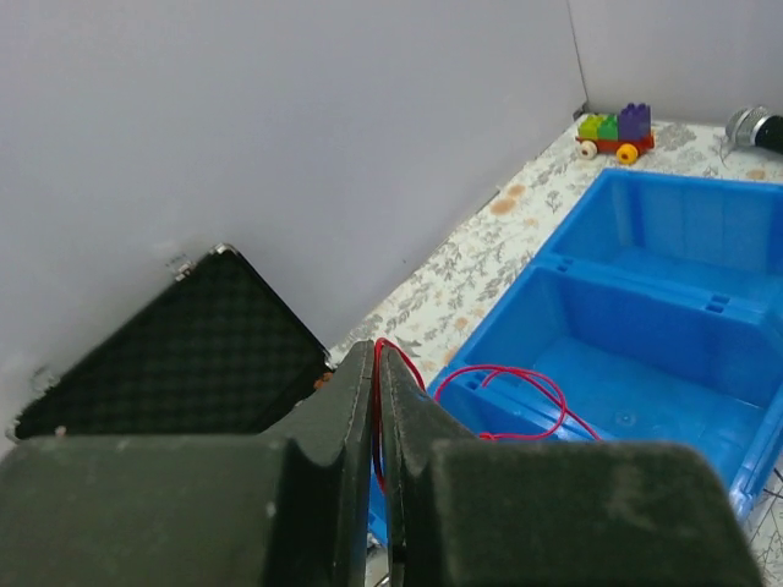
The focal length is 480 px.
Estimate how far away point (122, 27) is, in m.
0.46
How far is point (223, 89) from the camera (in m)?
0.53
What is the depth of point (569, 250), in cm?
52.0
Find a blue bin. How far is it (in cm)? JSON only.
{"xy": [649, 305], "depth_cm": 41.9}
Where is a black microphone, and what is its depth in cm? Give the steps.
Location: (751, 127)
Edge pixels: (753, 144), (760, 106)
Apparent size = √((760 - 753)² + (144 - 106)²) = 39 px
Physical size ≈ 4.8 cm
Distance = focal length · physical size / apparent size = 480 · 4.8 / 39 = 59.1 cm
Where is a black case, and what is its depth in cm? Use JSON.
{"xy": [215, 357], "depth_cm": 57.8}
